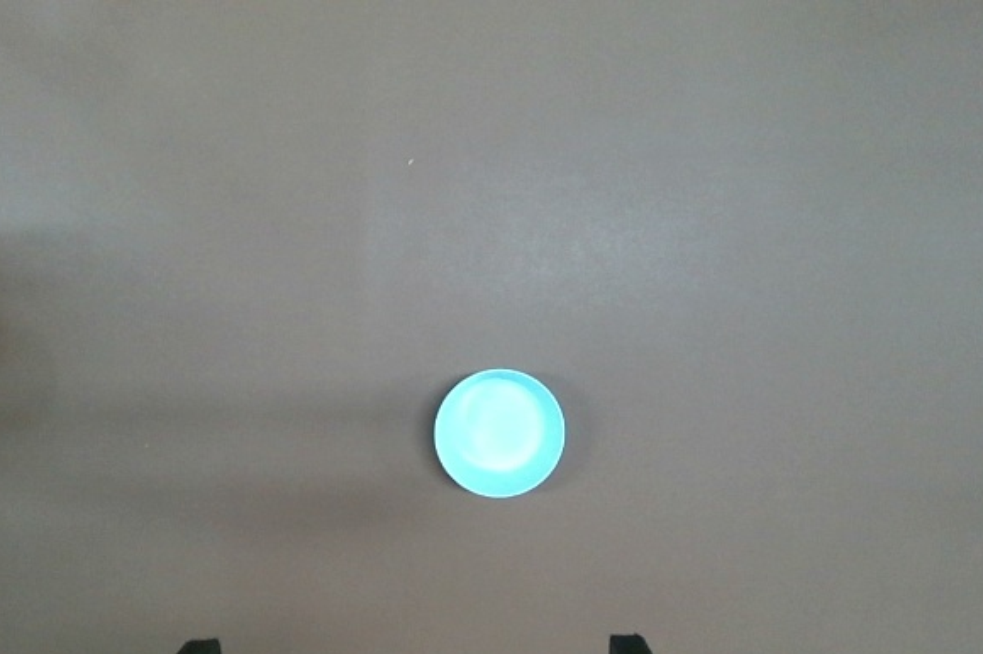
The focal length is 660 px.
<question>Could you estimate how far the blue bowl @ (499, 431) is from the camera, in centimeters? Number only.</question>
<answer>63.1</answer>
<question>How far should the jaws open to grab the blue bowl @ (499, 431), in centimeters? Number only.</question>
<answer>12.0</answer>
